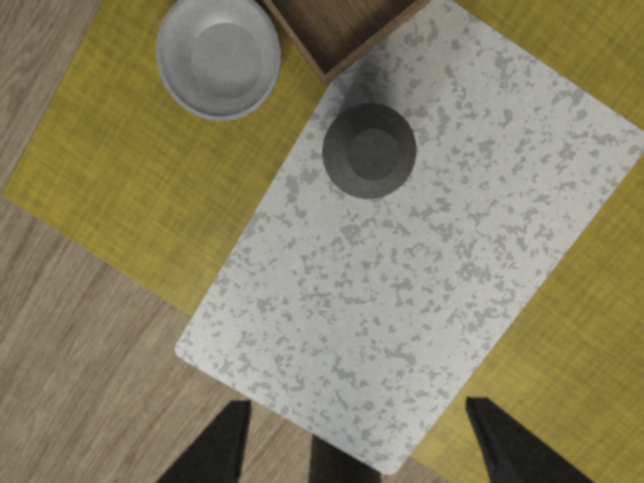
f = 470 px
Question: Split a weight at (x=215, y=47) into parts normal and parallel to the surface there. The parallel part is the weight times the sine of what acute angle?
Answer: ~0 deg

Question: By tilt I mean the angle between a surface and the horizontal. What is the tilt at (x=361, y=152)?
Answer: ~0 deg

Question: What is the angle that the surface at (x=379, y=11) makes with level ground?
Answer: ~0 deg

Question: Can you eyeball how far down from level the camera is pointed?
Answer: ~77 deg

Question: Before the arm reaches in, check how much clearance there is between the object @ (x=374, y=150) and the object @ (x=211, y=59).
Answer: ~5 cm

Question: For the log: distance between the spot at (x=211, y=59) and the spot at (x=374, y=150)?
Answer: ~19 cm

